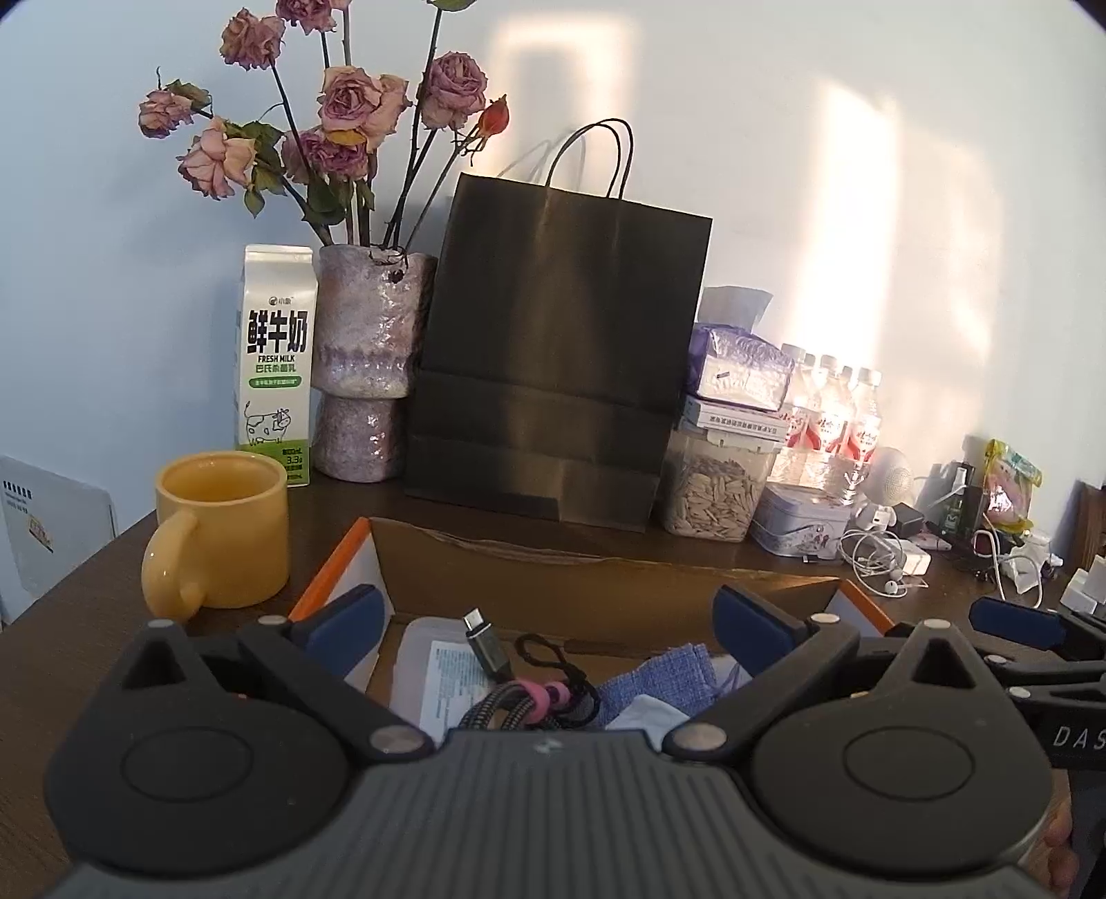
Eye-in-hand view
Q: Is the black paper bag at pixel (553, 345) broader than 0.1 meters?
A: yes
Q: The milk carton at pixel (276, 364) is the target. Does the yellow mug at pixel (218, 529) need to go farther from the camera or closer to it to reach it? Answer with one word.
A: farther
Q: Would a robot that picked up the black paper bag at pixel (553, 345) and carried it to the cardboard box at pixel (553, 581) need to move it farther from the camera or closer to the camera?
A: closer
